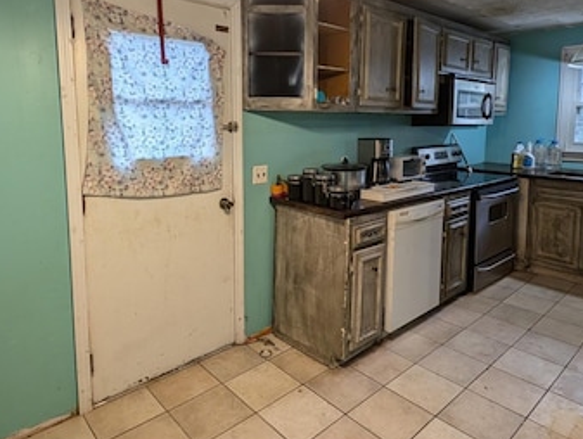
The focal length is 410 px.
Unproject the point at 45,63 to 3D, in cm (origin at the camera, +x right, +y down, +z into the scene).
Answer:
(-113, -74, 189)

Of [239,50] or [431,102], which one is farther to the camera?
[431,102]

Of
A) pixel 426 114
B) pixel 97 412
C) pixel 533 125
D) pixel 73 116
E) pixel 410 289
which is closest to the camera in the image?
pixel 73 116

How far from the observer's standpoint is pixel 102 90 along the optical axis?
2.04 meters

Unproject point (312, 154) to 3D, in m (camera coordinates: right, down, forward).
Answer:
(0.16, -0.50, 3.01)

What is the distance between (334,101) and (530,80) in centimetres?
284

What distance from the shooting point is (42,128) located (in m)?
1.95

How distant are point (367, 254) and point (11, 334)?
1.84 meters

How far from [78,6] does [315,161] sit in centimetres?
175

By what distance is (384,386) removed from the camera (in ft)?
8.09

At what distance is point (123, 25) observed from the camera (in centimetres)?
203

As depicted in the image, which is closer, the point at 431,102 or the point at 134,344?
the point at 134,344

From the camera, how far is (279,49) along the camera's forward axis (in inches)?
98.6

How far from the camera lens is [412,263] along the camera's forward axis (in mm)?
2867

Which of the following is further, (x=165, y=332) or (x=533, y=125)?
(x=533, y=125)

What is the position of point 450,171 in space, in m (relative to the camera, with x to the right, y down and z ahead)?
(1.52, -0.48, 3.80)

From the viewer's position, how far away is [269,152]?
2763mm

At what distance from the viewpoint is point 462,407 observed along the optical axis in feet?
7.48

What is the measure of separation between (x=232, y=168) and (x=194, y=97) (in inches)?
19.7

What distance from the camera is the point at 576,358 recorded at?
8.65 feet

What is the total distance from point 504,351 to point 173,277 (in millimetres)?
2134

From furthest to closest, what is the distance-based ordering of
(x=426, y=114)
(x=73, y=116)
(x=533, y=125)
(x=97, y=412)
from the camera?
(x=533, y=125), (x=426, y=114), (x=97, y=412), (x=73, y=116)

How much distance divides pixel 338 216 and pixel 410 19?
1.78m
